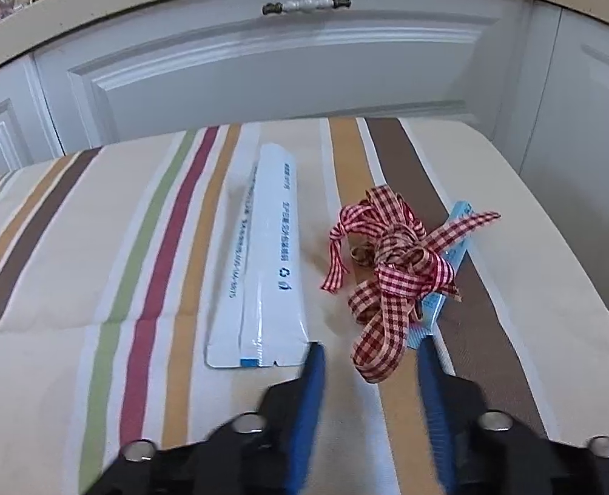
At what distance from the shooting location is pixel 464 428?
2.85 inches

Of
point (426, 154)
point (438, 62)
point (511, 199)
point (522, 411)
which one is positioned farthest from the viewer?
point (438, 62)

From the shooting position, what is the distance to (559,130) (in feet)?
1.705

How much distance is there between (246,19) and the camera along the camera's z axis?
0.427 m

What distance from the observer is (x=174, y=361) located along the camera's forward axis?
5.94 inches

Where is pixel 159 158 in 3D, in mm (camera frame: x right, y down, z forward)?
(-123, -74, 289)

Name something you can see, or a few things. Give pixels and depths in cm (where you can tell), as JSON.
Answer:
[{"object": "striped tablecloth", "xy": [31, 276]}, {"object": "tangled red-and-white checked ribbon", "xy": [395, 264], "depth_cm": 14.4}, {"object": "light blue wrapper", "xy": [457, 254]}, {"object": "long white sachet", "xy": [268, 264], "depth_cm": 16.8}]

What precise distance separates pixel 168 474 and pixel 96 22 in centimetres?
51.7

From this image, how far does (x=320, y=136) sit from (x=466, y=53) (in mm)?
422

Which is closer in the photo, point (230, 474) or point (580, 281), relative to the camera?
point (230, 474)

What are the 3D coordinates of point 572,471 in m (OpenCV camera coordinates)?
(0.055, 0.049, 0.053)

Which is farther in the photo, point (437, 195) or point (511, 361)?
point (437, 195)

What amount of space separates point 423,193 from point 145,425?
0.656ft

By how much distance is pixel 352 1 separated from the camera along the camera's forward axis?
436 millimetres

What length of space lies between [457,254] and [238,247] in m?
0.107

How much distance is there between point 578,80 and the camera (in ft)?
1.445

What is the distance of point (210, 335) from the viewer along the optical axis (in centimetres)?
15.7

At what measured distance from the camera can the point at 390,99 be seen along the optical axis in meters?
0.566
